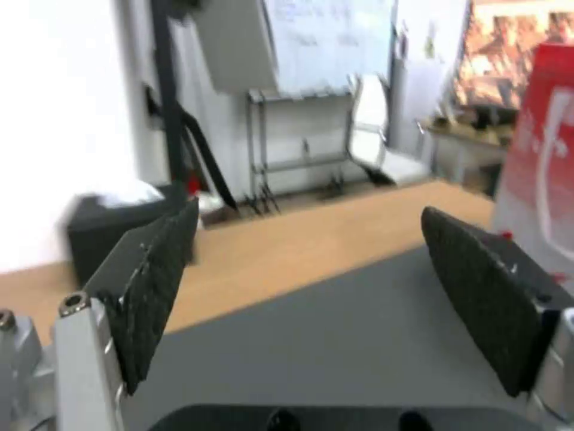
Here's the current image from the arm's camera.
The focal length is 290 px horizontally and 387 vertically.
If I'm looking through this camera, how far away is the spot at pixel [417, 315]? [cm]
Answer: 44.3 cm
Which of the spot at pixel [409, 371] and the spot at pixel [373, 140] is at the front, depth-wise?
Answer: the spot at pixel [409, 371]
Distance of the spot at pixel [403, 161] from the lens? [cm]
Answer: 255.7 cm
depth check: the spot at pixel [536, 127] beyond the spot at pixel [383, 254]?
Answer: no
The spot at pixel [387, 361] is how far from the camera? [cm]
Answer: 37.5 cm
